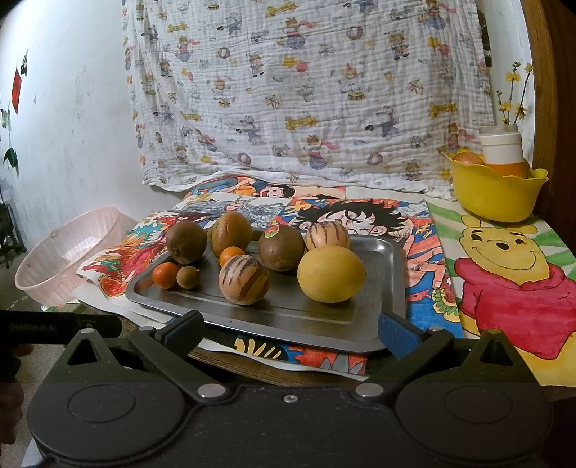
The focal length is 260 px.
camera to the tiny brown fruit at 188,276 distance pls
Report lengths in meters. 0.290 m.
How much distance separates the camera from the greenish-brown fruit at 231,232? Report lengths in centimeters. 34.1 cm.
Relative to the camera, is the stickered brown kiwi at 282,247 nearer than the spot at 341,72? Yes.
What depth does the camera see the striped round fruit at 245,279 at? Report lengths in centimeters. 24.1 cm.
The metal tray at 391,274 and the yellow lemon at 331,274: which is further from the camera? The metal tray.
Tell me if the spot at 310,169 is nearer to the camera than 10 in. No.
